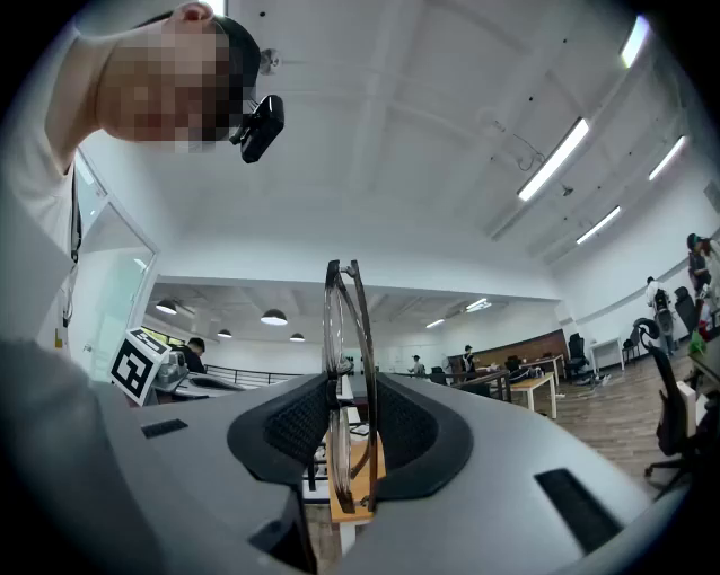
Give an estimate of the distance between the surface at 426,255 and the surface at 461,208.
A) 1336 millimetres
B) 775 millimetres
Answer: A) 1336 millimetres
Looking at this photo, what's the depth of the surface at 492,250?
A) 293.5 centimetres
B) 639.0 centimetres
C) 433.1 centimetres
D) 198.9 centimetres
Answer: A) 293.5 centimetres
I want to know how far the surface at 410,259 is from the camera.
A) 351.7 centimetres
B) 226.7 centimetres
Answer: B) 226.7 centimetres
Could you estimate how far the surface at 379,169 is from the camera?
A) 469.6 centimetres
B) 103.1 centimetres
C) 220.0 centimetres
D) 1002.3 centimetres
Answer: C) 220.0 centimetres
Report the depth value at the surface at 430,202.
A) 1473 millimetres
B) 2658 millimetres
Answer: B) 2658 millimetres
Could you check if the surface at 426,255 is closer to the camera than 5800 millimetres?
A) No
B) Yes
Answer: B) Yes
